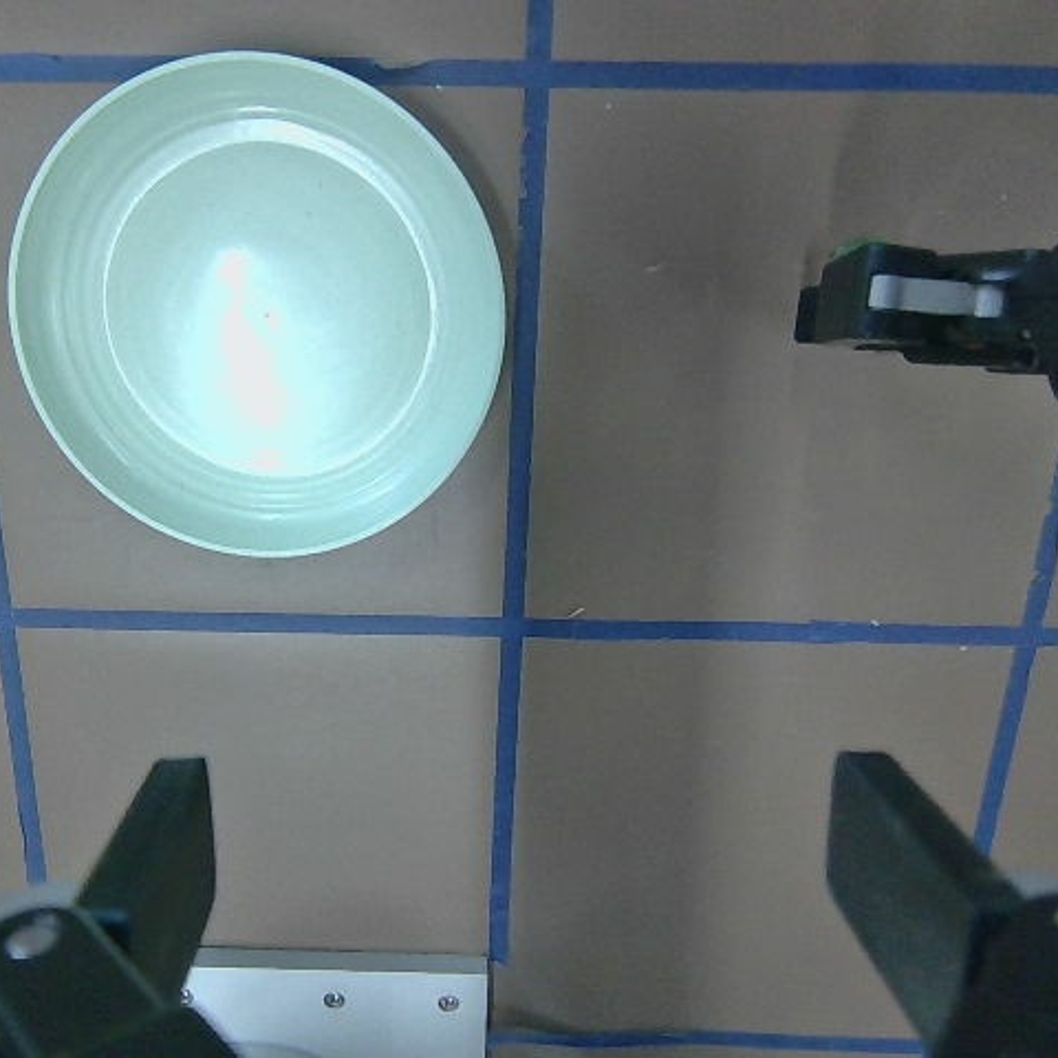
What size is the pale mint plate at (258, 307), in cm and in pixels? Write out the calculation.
True span ≈ 19.7 cm
Edges: (256, 54), (256, 554)
Apparent span = 554 − 54 = 500 px
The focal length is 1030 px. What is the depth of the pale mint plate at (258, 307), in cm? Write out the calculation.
Distance = focal length × true span ÷ apparent span = 1030 × 19.7 ÷ 500 = 40.6 cm
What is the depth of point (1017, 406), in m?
0.44
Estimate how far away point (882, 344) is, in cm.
31.9
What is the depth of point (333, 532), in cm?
44.2
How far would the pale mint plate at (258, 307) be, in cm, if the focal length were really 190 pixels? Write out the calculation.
Distance = focal length × true span ÷ apparent span = 190 × 19.7 ÷ 500 = 7.5 cm
